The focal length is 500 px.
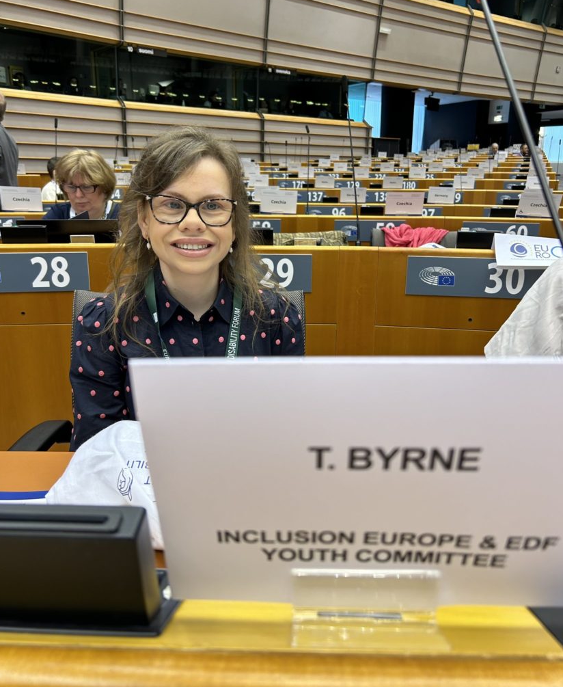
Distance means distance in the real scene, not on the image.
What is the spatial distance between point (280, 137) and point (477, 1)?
15.2 meters

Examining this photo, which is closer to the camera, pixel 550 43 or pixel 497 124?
pixel 550 43

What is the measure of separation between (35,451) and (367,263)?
166 centimetres

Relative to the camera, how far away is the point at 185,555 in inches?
17.4

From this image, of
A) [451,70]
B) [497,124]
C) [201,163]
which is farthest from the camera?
[497,124]

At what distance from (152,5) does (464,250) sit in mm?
11950

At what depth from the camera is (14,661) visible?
399mm

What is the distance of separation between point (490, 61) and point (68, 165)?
17.9 metres

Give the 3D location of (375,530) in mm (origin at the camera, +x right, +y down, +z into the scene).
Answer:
(78, 156, 421)

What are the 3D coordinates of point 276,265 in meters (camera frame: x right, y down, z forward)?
(-0.02, -0.37, 2.37)

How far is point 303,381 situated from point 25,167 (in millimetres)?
12066

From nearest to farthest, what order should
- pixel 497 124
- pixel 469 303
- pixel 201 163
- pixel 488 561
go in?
pixel 488 561 → pixel 201 163 → pixel 469 303 → pixel 497 124

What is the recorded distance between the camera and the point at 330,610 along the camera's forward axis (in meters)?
0.46

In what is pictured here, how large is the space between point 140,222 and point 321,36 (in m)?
14.7

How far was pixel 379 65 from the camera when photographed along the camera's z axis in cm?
1492

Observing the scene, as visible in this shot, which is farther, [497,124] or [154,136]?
[497,124]

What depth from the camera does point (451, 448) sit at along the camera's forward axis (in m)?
0.38

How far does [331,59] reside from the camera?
14136 mm

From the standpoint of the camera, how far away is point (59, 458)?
1194 mm

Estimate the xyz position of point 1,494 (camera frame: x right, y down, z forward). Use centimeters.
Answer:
(-55, 30, 100)

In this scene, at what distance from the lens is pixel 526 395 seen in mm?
362

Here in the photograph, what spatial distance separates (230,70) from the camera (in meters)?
13.7

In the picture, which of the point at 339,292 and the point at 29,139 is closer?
the point at 339,292
